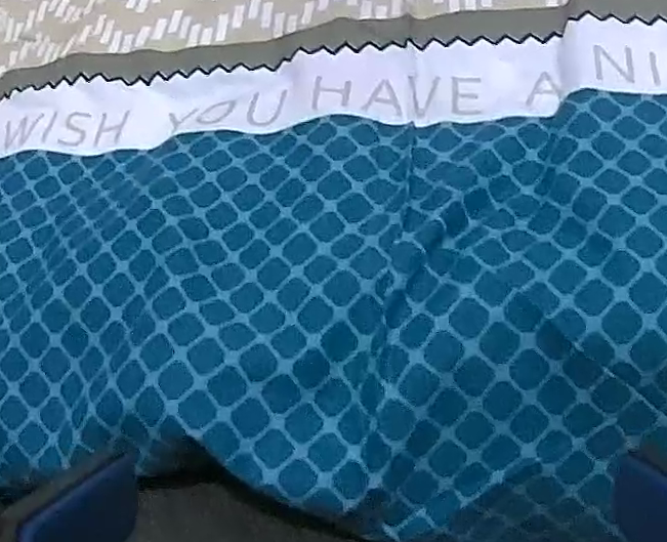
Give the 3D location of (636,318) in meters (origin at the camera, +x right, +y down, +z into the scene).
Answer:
(0.085, 0.013, 0.202)

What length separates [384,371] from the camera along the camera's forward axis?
21.9cm

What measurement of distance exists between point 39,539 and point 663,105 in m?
0.235

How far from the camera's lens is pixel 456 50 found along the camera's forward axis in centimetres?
29.0

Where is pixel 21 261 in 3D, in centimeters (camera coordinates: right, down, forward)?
(-12.1, -0.4, 27.9)

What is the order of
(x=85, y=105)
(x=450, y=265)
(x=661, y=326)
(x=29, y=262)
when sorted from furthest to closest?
1. (x=85, y=105)
2. (x=29, y=262)
3. (x=450, y=265)
4. (x=661, y=326)

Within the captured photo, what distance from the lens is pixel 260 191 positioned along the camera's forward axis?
0.886ft

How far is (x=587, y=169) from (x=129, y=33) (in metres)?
0.228

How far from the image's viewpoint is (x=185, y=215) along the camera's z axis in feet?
0.878

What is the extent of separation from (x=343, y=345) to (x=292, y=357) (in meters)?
0.016

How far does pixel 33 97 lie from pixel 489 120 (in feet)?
0.687

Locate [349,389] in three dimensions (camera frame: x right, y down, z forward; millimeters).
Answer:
(5, 35, 226)

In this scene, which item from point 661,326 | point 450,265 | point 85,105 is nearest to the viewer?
point 661,326

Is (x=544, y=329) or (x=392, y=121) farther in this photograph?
(x=392, y=121)

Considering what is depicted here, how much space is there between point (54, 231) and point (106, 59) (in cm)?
9.8

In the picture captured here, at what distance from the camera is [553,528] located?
0.207m

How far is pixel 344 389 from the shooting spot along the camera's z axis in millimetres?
226

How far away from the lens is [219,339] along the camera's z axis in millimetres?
236

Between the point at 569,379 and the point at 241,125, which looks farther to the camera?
the point at 241,125

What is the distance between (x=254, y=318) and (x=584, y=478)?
11.1 cm

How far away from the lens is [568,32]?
0.274 m

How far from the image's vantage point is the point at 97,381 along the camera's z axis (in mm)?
241
